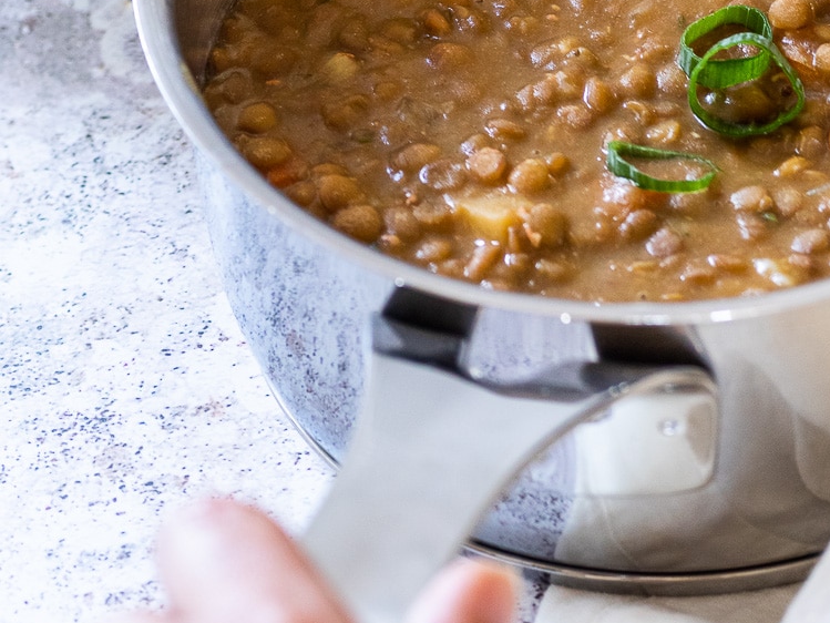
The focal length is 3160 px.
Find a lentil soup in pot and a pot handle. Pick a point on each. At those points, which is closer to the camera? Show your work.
Lentil soup in pot: pixel (668, 39), depth ≈ 56.6 cm
Pot handle: pixel (456, 446), depth ≈ 45.5 cm
Compare the depths: 45.5 < 56.6
Closer to the camera: pot handle
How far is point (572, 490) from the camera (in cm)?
49.7
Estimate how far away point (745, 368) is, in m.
0.473
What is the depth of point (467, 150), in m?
0.549
